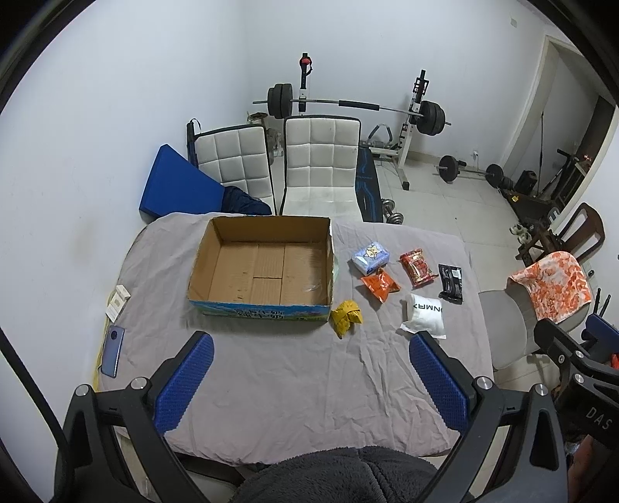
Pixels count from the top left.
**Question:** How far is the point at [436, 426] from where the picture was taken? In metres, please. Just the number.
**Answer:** 0.415

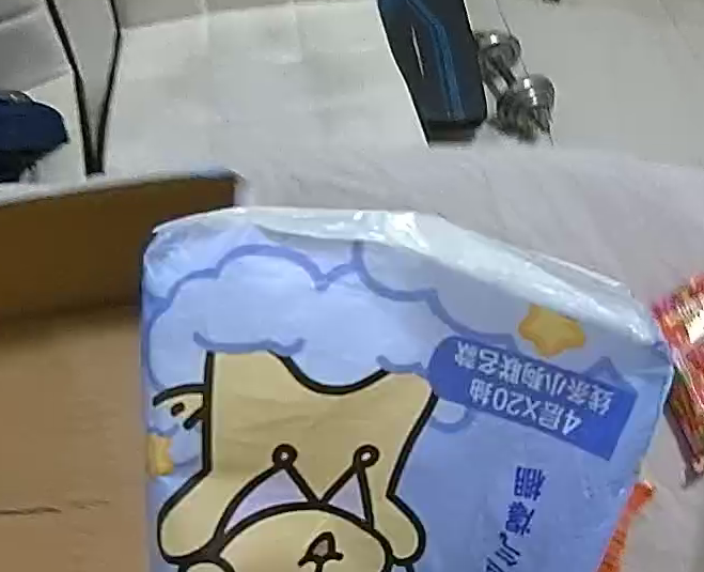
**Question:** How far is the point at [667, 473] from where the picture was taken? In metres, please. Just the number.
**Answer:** 0.334

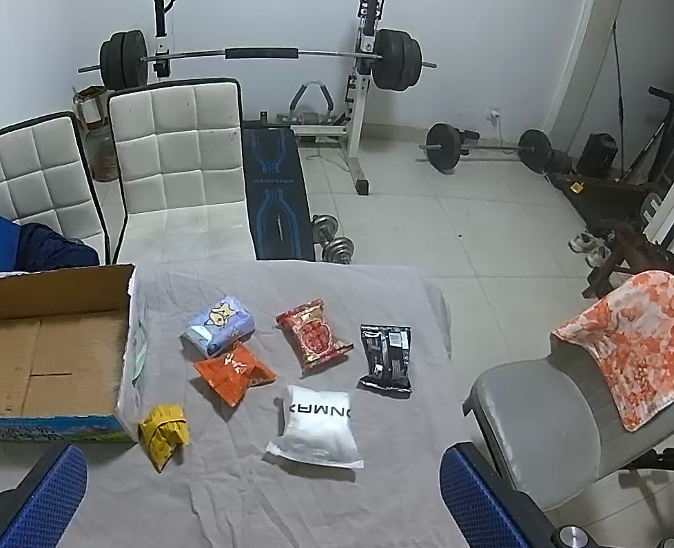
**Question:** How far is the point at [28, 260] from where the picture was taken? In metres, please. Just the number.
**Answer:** 0.970

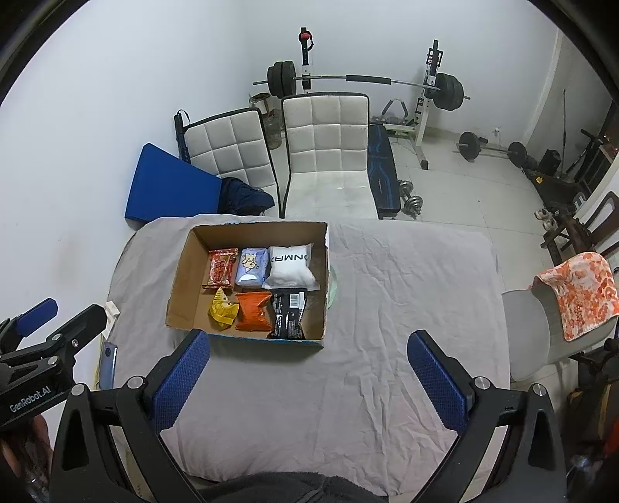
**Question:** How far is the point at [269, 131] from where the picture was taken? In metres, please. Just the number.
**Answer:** 1.894

